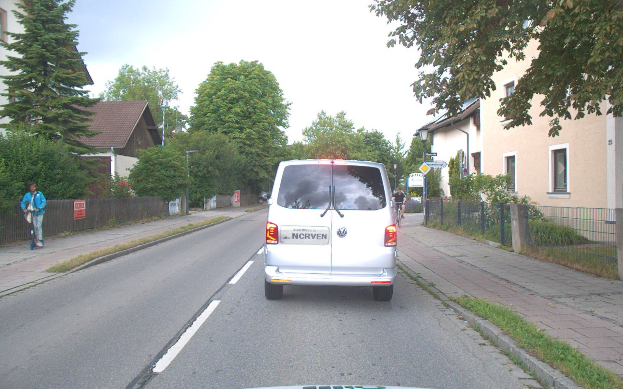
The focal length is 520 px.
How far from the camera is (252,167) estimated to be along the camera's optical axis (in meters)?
51.7

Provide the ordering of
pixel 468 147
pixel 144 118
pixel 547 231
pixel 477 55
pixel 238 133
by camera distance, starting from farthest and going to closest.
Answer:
pixel 238 133 → pixel 144 118 → pixel 468 147 → pixel 547 231 → pixel 477 55

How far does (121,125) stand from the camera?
142ft

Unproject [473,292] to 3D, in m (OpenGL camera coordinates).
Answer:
(2.42, -1.48, -8.08)

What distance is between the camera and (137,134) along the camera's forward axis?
4623cm

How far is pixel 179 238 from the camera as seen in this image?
17.4 m

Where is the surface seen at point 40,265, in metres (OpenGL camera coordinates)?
(-5.57, -1.42, -10.54)

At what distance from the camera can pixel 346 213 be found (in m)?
7.11

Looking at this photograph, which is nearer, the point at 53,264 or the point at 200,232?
the point at 53,264

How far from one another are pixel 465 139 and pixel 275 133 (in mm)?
21347

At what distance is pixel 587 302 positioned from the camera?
6.99m

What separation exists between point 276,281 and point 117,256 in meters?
6.76

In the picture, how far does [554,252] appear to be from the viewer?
439 inches

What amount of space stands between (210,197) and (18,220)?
85.0 ft

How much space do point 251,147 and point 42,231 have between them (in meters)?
39.5

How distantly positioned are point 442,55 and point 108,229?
1532 cm

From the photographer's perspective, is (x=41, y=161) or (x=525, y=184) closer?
(x=41, y=161)

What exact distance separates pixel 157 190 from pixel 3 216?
13.8 metres

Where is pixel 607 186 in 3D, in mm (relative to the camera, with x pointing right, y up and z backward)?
(8250, 126, -14878)

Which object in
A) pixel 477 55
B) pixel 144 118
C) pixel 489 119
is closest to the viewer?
pixel 477 55

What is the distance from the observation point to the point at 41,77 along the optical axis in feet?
60.3

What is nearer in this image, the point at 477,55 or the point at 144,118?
the point at 477,55

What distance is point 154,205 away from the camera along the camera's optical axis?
2568 centimetres
